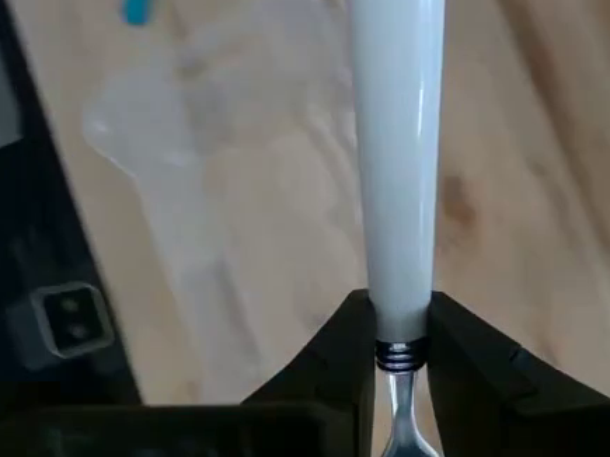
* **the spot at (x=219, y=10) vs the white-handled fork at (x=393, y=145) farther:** the spot at (x=219, y=10)
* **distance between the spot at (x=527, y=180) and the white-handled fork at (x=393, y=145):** 209 millimetres
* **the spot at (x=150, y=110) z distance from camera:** 327 millimetres
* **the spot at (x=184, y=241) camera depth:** 321 millimetres
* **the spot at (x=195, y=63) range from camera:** 315 millimetres
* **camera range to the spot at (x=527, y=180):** 250 millimetres
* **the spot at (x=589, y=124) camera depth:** 238 millimetres
